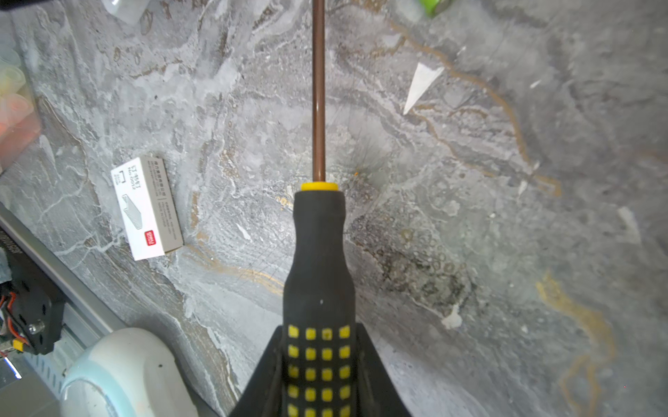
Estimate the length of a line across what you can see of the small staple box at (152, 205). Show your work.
True span: about 3.2 cm
Opposite edges: (121, 213), (173, 200)
Apparent span = sqrt((173 - 121)^2 + (213 - 200)^2) = 54 px
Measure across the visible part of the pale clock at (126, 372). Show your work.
True span: about 7.4 cm
Opposite edges: (66, 372), (179, 372)
Apparent span = 179 - 66 = 113 px
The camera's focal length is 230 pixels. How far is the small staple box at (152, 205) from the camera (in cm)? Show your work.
Depth = focal length * true span / apparent span = 230 * 3.2 / 54 = 13.6 cm
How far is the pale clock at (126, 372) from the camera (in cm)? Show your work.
Depth = focal length * true span / apparent span = 230 * 7.4 / 113 = 15.1 cm
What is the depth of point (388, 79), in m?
0.099
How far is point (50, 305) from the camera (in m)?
0.214
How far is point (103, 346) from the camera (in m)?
0.155
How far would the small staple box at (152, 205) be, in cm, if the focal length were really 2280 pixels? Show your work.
Depth = focal length * true span / apparent span = 2280 * 3.2 / 54 = 135.1 cm
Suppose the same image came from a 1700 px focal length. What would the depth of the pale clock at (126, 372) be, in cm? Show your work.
Depth = focal length * true span / apparent span = 1700 * 7.4 / 113 = 111.3 cm
